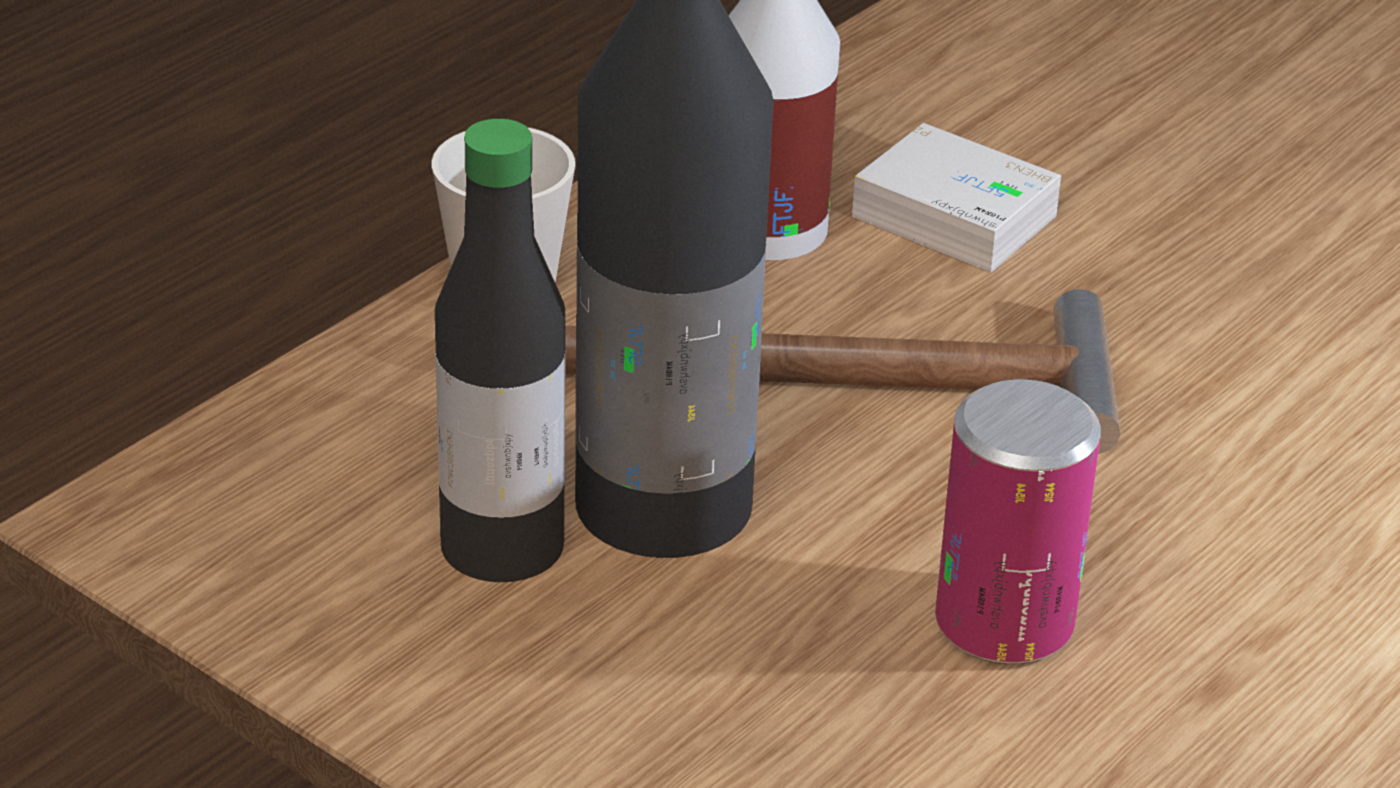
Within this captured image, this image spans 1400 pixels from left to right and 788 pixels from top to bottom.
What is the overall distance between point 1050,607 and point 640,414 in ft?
0.689

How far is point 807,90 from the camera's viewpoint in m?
1.642

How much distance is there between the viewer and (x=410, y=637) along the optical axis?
56.64 inches

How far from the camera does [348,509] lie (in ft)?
4.967

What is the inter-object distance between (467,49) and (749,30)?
1.546m

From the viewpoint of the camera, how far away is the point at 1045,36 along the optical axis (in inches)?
75.21

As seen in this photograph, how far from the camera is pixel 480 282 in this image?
1383mm

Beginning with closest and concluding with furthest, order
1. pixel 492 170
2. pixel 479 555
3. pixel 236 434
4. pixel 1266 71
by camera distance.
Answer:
pixel 492 170
pixel 479 555
pixel 236 434
pixel 1266 71

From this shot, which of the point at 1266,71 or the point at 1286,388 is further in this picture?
the point at 1266,71

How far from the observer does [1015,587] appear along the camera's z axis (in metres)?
1.403

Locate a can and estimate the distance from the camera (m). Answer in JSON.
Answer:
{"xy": [1016, 520], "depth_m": 1.381}

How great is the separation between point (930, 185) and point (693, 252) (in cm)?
35.7

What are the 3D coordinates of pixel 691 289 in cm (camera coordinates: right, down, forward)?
(-0.4, -4.7, 139.9)

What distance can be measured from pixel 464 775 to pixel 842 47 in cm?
67.8

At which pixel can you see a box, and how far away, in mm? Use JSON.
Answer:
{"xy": [956, 197], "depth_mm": 1706}

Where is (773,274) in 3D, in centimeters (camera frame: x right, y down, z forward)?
(4.0, -6.6, 169.0)

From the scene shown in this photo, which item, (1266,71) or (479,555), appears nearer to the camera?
(479,555)

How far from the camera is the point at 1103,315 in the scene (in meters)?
1.633

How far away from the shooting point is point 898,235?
5.657 feet
